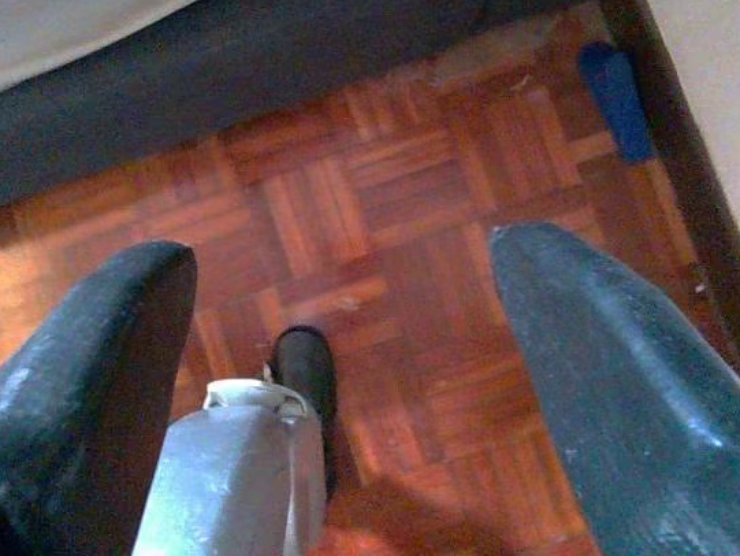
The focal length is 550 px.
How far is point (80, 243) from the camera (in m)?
0.664
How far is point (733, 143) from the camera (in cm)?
56.5
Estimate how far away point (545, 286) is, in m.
0.080
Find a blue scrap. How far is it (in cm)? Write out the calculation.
Position in the image: (614, 100)
Edge pixels: (597, 42), (633, 163)
Apparent span = √((633 - 597)² + (163 - 42)²) = 126 px
Real span ≈ 15.5 cm
Distance = focal length × real span / apparent span = 550 × 15.5 / 126 = 67.7 cm
